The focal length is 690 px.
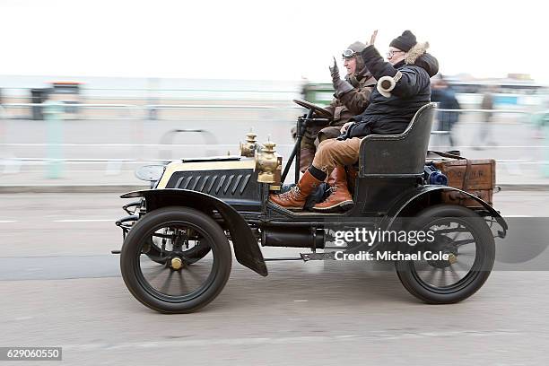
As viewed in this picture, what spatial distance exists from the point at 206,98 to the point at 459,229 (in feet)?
23.4

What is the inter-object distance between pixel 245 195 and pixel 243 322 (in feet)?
2.86

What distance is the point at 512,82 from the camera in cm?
1731

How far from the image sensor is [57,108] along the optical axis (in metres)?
10.2

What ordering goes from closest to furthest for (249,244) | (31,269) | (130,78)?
(249,244), (31,269), (130,78)

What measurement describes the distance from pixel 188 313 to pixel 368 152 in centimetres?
163

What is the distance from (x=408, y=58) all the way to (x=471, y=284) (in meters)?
1.65

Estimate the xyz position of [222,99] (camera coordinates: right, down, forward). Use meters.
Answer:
(-0.86, -1.37, 11.21)

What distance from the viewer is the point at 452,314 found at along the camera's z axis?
4.68 metres

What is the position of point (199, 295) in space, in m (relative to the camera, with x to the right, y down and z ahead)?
(-0.50, 0.75, 4.56)

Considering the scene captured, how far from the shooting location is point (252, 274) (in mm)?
5621

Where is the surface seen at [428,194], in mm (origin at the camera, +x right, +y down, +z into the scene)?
(1065, 78, 4746)

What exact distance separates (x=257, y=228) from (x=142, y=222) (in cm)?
84

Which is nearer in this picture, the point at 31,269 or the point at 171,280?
the point at 171,280

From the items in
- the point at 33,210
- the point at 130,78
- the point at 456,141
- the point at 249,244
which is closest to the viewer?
the point at 249,244

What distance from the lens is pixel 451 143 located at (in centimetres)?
1104

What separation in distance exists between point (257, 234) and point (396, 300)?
112 cm

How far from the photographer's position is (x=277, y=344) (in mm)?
4102

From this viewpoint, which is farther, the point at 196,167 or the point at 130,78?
the point at 130,78

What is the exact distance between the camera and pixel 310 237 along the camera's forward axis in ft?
15.9

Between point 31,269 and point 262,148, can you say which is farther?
point 31,269

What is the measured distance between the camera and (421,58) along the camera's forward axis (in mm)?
4789

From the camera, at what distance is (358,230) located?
190 inches
